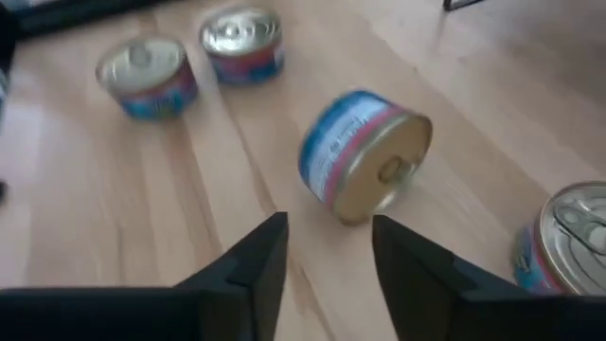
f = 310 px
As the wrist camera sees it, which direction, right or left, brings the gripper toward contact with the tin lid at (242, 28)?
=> Left.
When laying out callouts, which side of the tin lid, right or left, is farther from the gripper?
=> Left.
